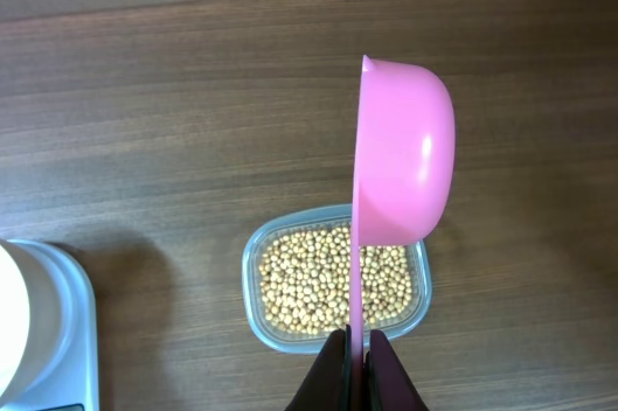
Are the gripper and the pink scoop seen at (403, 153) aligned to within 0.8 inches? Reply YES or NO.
NO.

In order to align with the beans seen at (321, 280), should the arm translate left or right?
Left.

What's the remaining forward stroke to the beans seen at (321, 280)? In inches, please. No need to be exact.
8 inches.

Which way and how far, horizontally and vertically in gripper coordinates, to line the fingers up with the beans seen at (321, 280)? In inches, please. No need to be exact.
1 inch to the left and 5 inches down.

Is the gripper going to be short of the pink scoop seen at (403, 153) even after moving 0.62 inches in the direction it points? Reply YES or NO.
YES.

